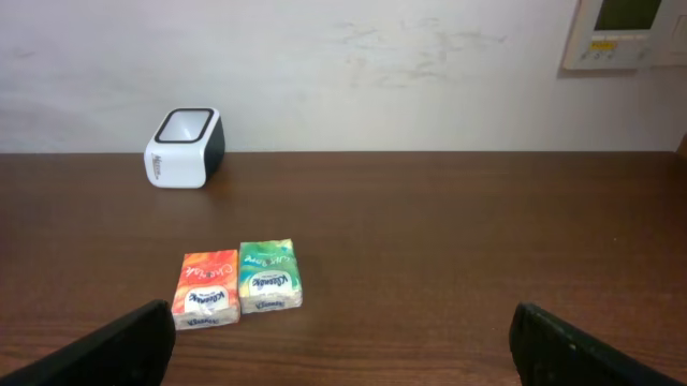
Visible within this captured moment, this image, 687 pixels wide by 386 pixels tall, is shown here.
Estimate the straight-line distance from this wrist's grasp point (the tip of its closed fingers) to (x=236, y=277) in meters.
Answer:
0.24

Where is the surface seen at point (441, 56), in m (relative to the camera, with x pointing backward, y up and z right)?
(-0.553, 0.216, 0.161)

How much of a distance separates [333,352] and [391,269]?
11.2 cm

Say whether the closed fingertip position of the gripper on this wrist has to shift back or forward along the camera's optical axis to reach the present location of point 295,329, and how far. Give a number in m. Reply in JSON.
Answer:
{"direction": "forward", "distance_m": 0.202}

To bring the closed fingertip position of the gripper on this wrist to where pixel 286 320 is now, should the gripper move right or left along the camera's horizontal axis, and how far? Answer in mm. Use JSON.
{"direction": "left", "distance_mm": 48}

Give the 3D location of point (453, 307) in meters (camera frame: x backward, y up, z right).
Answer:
(-0.315, -0.105, 0.102)

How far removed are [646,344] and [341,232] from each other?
292 mm

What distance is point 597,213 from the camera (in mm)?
443

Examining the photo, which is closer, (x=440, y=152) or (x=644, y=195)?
(x=644, y=195)

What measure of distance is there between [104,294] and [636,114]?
2.674ft

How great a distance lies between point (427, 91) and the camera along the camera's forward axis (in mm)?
581

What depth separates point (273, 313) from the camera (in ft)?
1.02

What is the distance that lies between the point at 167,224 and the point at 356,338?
288mm

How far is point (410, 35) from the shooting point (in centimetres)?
54.0

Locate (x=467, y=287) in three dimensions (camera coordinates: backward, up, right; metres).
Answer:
(-0.336, -0.093, 0.123)

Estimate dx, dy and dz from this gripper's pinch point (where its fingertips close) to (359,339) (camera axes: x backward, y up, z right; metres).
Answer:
(-0.193, -0.088, 0.016)

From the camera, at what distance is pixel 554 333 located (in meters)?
0.08

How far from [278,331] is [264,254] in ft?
0.24

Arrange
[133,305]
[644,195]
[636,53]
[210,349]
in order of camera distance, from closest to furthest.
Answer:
[210,349] → [133,305] → [644,195] → [636,53]

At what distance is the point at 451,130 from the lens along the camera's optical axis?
61.4 centimetres

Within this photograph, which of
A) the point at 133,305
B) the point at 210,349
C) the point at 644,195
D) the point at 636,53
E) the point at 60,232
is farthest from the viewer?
the point at 636,53

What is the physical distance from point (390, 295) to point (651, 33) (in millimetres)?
579

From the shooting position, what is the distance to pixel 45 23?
54.3cm

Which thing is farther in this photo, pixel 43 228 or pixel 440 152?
pixel 440 152

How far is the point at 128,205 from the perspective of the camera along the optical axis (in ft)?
1.57

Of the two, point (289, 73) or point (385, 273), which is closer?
point (385, 273)

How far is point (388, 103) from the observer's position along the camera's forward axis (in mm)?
593
